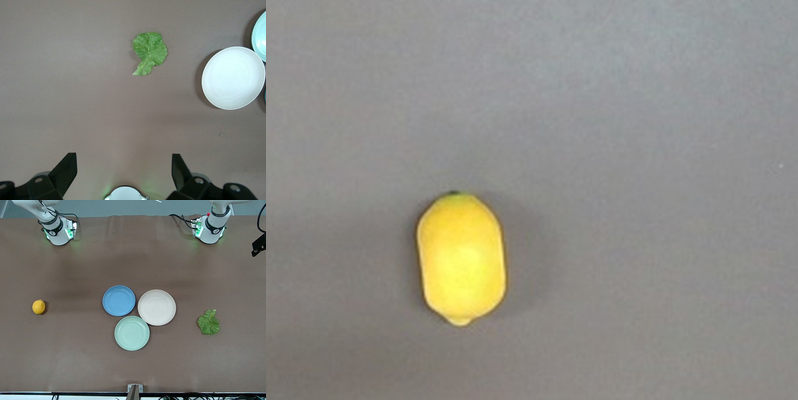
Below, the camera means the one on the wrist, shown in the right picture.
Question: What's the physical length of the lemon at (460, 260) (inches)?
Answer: 3.5 inches.

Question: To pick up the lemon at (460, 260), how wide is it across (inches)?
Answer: 2.3 inches.

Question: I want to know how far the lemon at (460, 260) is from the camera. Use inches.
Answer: 21.7 inches.

